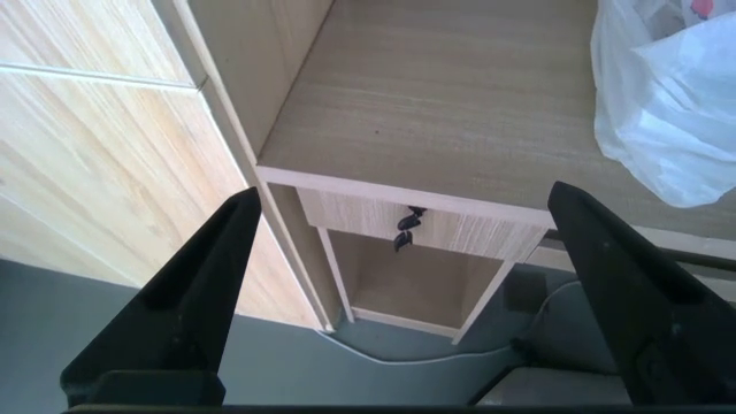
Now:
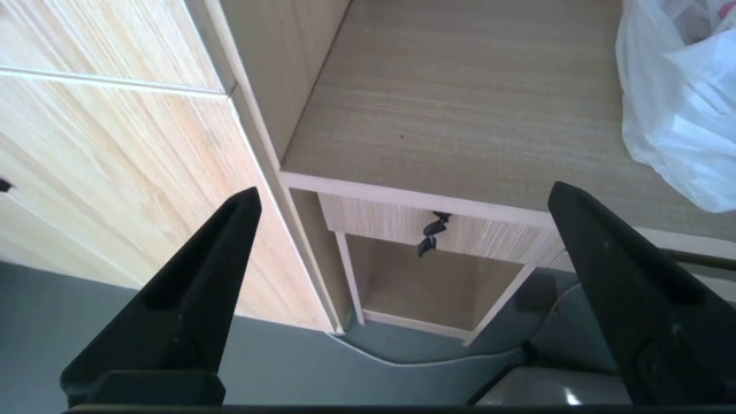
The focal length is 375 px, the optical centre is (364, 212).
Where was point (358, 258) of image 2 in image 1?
[343, 254]
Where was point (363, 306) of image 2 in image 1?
[352, 304]
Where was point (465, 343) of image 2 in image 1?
[453, 341]
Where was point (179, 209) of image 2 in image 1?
[162, 204]
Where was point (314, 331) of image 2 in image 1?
[303, 329]
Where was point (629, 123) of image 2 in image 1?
[601, 119]
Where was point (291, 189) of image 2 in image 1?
[269, 183]
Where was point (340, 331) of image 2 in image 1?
[330, 329]
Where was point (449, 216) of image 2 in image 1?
[423, 211]
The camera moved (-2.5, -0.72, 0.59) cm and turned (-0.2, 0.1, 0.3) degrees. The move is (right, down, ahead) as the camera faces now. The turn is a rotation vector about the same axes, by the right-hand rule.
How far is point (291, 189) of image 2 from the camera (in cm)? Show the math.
Same point in image 1: (269, 183)
Lens distortion: small
Corrected for the turn = (269, 183) rotated by (0.2, -0.1, -0.3) degrees = (268, 182)
Parallax in x = 268 - 291 = -23 px
Pixels from centre = 268 - 364 = -96 px
Depth = (focal length * move right - pixels from centre * move ahead) / parallax = (375 * (-2.5) - (-96) * 0.59) / (-23) = (-937.5 - (-56.64)) / (-23) = -880.86 / (-23) = 38.3 cm
